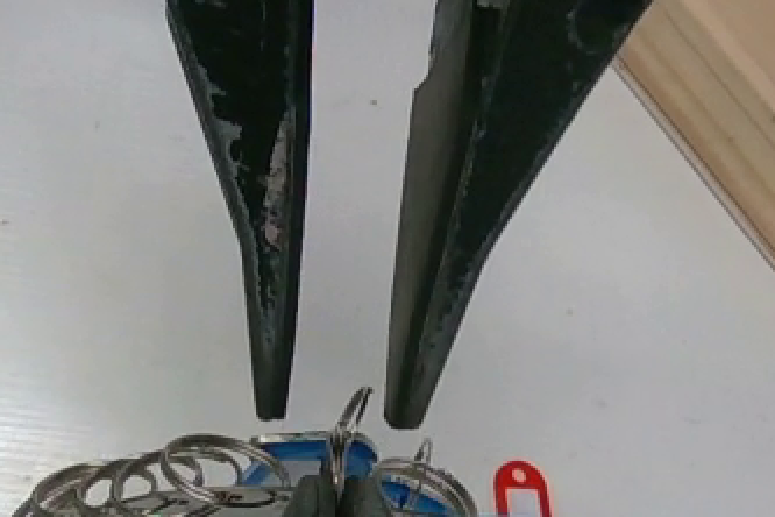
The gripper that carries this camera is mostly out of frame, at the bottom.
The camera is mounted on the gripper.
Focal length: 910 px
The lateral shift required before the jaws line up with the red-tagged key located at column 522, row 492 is 6.8 cm right.
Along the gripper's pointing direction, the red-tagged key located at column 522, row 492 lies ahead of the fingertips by 11.1 cm.
